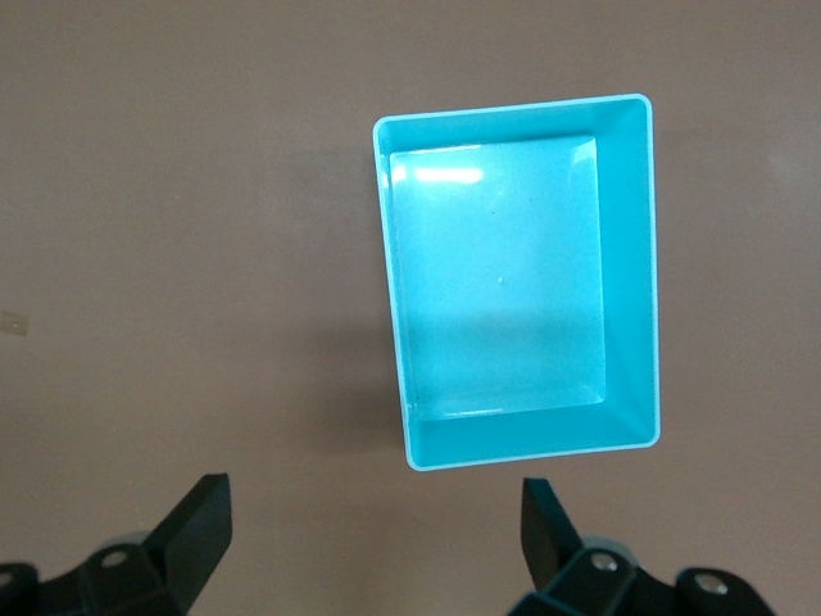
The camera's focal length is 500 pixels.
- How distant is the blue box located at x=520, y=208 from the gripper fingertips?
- 0.423 meters
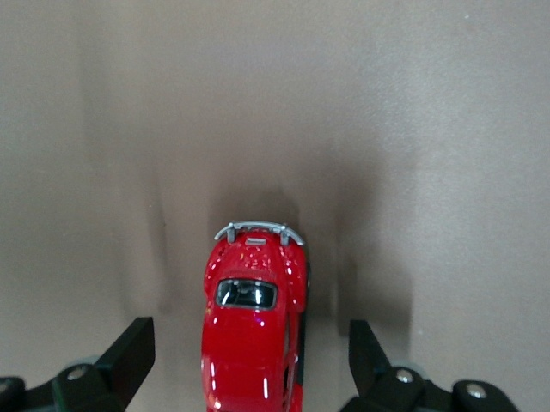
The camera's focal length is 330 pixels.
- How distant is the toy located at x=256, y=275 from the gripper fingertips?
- 0.049 meters
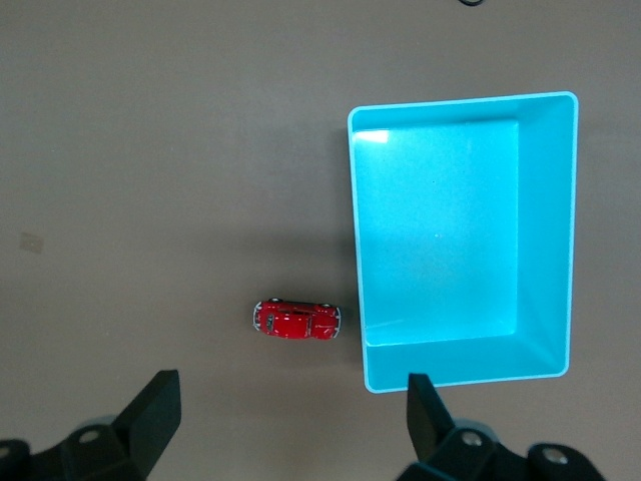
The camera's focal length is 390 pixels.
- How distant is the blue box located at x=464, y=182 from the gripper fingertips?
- 0.420 meters
